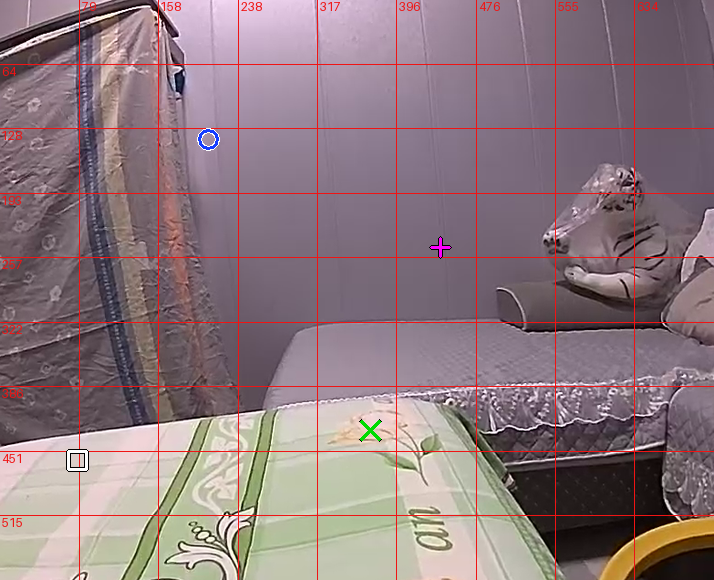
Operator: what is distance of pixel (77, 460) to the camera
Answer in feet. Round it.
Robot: 2 feet, roughly.
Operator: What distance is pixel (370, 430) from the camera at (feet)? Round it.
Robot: About 2 feet from the camera.
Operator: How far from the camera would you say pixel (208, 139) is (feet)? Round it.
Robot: Approximately 7 feet.
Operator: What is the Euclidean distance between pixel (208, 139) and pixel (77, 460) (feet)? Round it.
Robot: 5 feet or so.
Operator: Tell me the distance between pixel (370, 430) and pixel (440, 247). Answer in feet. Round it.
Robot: Estimated: 5 feet.
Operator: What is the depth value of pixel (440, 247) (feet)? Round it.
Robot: The camera is 7 feet from pixel (440, 247).
